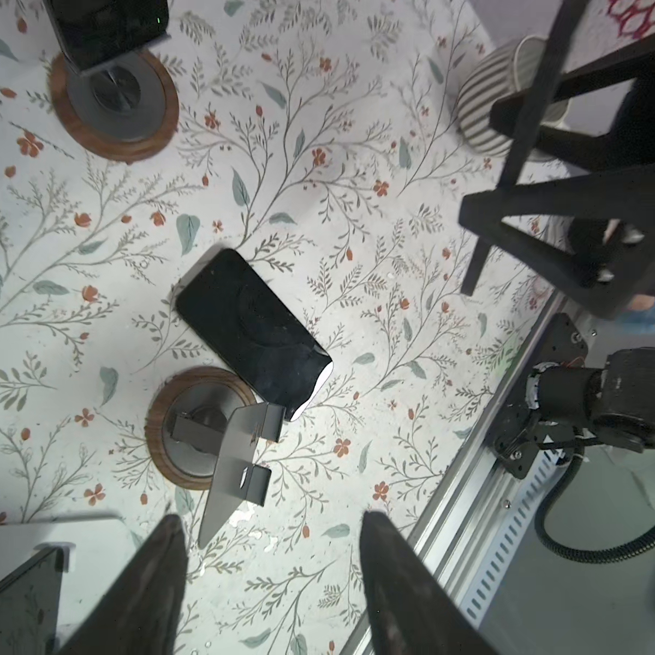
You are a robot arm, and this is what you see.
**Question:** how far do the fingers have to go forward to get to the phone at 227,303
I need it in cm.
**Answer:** About 22.5 cm.

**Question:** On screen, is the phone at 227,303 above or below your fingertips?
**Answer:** Above.

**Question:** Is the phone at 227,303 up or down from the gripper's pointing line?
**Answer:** Down.

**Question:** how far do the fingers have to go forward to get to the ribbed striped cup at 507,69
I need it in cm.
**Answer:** About 36.1 cm.

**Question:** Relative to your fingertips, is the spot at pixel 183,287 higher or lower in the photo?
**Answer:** Higher.

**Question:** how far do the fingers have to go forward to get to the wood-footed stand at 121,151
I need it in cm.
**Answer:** About 25.5 cm.

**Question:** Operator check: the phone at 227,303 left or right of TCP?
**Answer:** Left.

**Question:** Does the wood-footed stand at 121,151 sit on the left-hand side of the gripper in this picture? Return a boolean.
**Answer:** True

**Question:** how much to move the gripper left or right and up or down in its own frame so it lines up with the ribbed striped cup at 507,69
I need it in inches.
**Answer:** Right 9.1 in / up 5.3 in.

